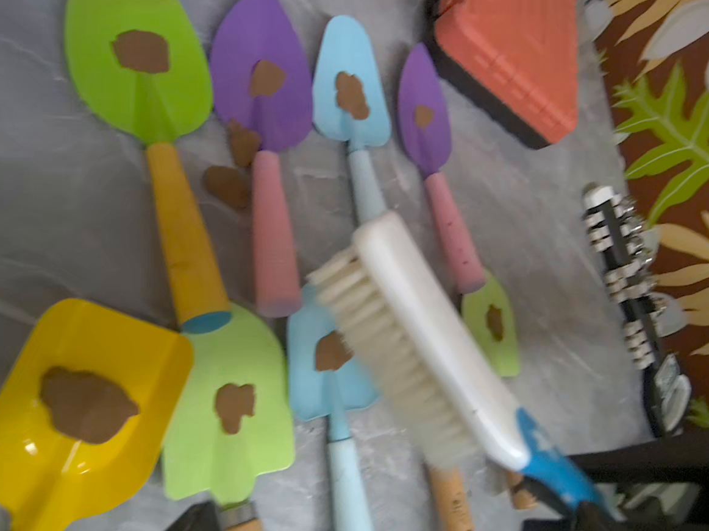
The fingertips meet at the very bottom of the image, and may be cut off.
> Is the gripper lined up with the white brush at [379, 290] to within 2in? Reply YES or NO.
YES
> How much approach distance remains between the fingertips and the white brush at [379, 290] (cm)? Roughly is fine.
Roughly 5cm ahead of the tips.
